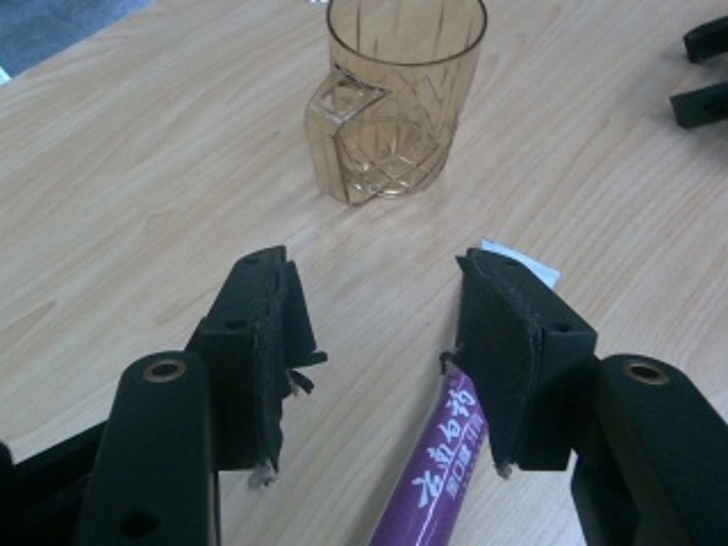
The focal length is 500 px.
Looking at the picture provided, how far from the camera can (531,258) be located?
0.291 m

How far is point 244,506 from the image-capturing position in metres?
0.222

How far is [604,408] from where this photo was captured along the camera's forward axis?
7.0cm

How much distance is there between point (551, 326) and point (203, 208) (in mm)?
263

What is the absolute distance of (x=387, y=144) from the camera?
0.869 ft

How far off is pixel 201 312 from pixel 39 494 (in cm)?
21.3

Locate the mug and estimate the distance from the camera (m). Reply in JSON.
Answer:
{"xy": [401, 96], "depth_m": 0.238}

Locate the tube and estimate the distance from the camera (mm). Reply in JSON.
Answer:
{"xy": [433, 467], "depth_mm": 206}

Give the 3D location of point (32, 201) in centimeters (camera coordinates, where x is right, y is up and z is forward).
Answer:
(-21.3, 4.6, 30.2)

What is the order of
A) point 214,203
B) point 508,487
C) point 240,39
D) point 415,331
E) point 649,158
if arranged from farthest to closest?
1. point 240,39
2. point 649,158
3. point 214,203
4. point 415,331
5. point 508,487

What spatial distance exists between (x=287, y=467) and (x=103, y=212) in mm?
194

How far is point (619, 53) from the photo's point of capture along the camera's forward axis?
1.257 feet

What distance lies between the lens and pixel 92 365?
0.251 meters

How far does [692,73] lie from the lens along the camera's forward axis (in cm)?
37.3

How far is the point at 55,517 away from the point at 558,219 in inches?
11.76

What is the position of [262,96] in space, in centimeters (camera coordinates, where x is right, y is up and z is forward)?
(-7.3, 12.7, 35.1)

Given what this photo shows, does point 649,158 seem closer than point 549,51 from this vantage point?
Yes

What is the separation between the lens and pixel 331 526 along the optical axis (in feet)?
0.720

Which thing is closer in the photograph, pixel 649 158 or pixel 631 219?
pixel 631 219
